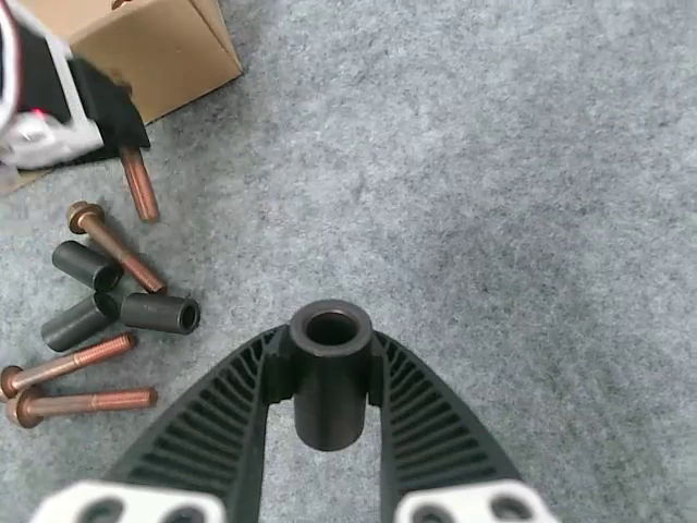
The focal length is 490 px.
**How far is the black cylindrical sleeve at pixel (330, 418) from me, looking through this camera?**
Roughly 5.0 in from the viewpoint.

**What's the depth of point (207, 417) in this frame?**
It's 3.7 in away.

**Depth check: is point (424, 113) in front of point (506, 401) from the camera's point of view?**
No

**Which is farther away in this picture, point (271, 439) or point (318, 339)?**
Point (271, 439), it's more distant.

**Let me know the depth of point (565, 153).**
Depth: 9.2 in.

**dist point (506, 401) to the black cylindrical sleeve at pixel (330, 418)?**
That's roughly 4.3 in.

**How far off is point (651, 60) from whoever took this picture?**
That's 9.4 in.

